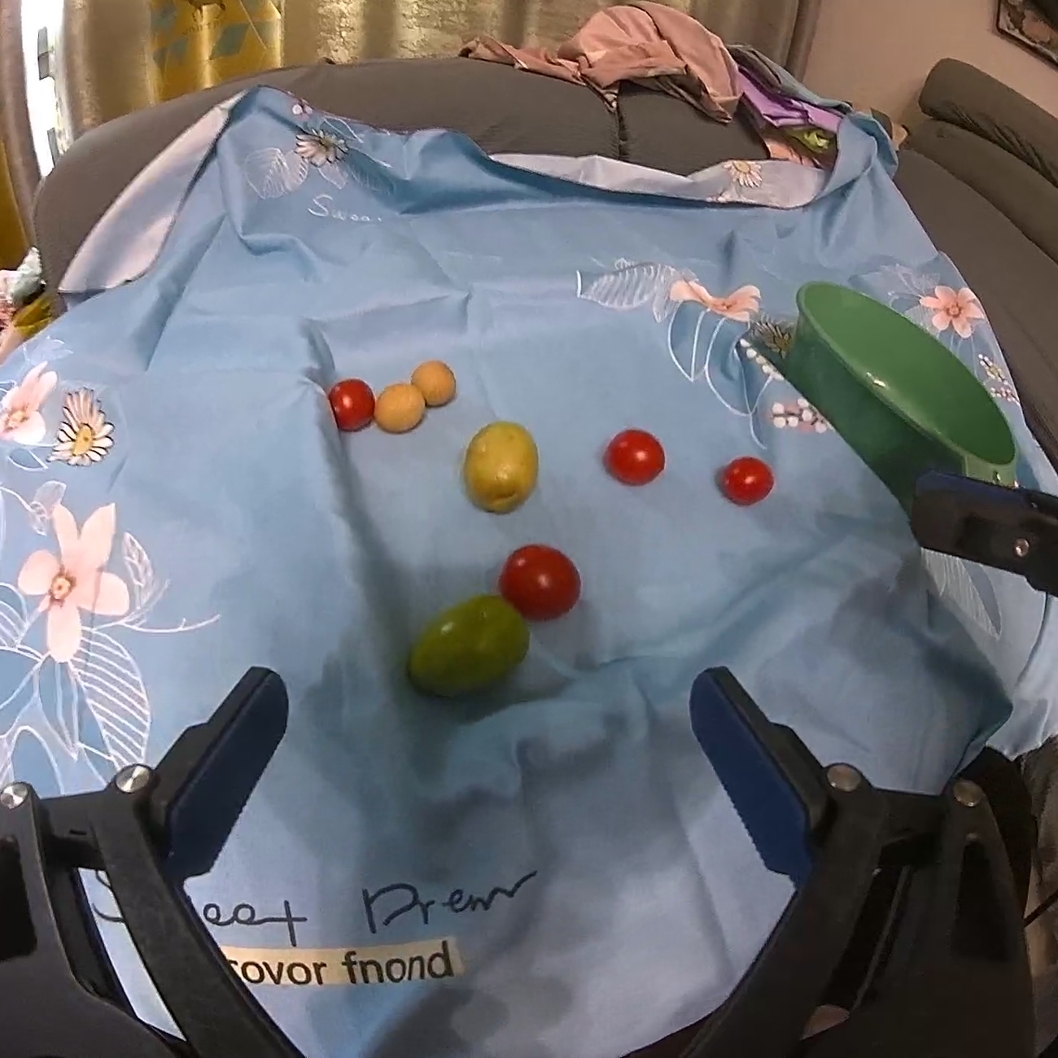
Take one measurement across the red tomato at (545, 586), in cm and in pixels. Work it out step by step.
True size ≈ 3.2 cm
Edge pixels: (510, 554), (570, 609)
Apparent size = √((570 − 510)² + (609 − 554)²) = 81 px
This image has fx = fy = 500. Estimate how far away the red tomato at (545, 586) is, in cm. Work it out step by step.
Distance = focal length × true size ÷ apparent size = 500 × 3.2 ÷ 81 = 19.8 cm
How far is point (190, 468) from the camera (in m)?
0.23
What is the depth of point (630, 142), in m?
0.52
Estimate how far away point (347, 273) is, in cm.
32.3
